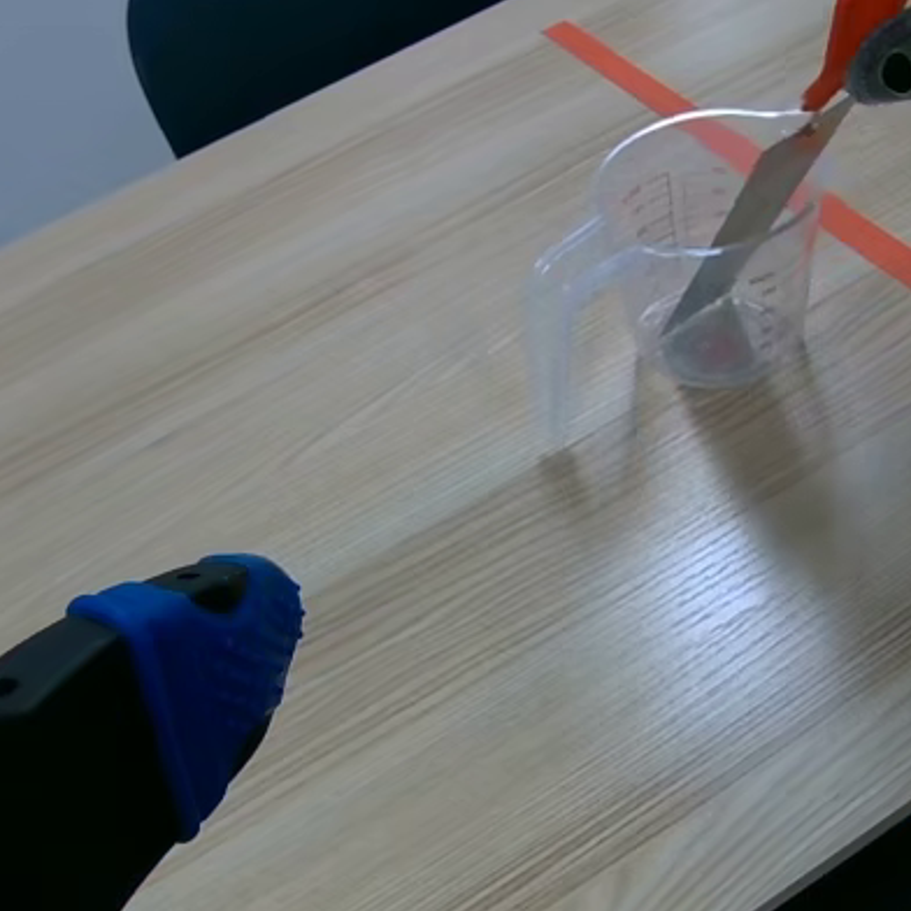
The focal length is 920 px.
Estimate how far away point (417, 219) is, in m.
0.515
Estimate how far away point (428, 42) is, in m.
0.629
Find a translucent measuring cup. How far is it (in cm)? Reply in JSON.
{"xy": [663, 191], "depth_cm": 38.9}
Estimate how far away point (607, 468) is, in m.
0.385
